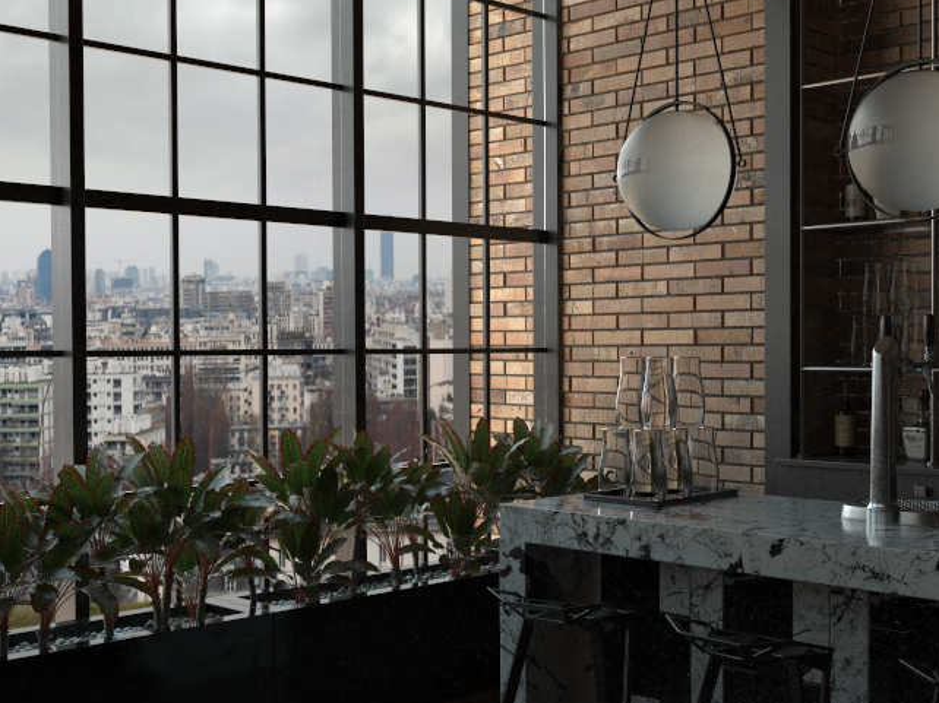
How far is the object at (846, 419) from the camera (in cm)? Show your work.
Edges: (843, 382), (843, 456)
Physical span: about 30.3 cm
Apparent span = 456 - 382 = 74 px
Focal length: about 1300 px
Depth = focal length * physical span / apparent span = 1300 * 30.3 / 74 = 532.3 cm
